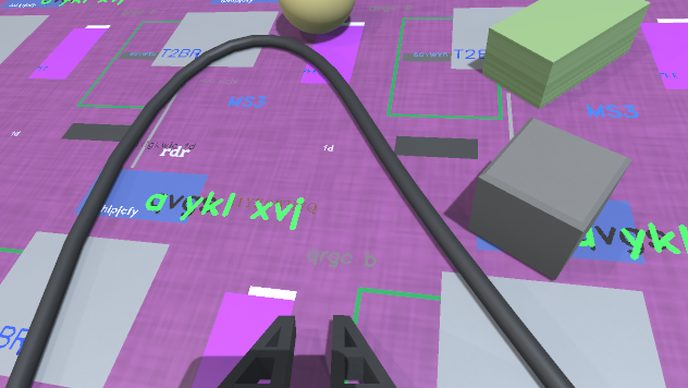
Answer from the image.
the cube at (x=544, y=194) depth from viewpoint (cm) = 12
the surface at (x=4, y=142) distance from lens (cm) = 21
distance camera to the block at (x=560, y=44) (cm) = 17
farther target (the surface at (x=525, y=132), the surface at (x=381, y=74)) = surface at (x=381, y=74)
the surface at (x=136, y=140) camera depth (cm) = 19
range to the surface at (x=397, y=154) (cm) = 17
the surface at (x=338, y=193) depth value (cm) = 17
